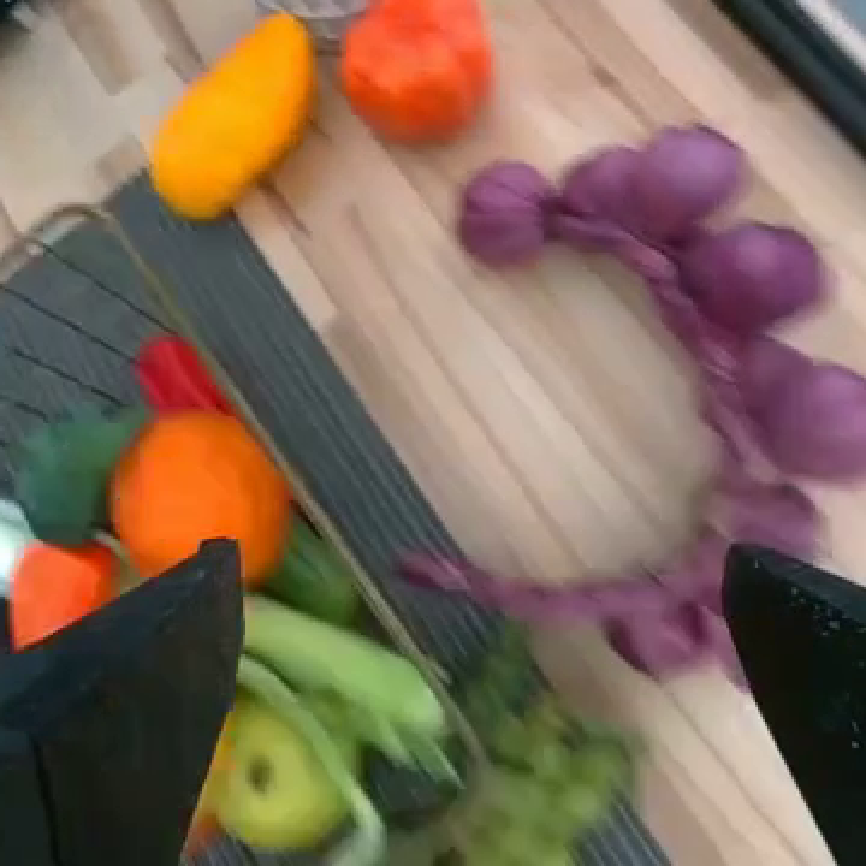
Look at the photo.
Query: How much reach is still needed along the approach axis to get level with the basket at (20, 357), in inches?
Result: around 13.8 inches
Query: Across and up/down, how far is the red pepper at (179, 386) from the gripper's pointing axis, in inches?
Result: left: 5.1 inches / down: 2.2 inches
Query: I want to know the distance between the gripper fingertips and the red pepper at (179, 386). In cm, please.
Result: around 31.1 centimeters
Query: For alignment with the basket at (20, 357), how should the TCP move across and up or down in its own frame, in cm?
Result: left: 24.5 centimeters / down: 6.1 centimeters
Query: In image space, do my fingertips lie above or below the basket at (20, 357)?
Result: below
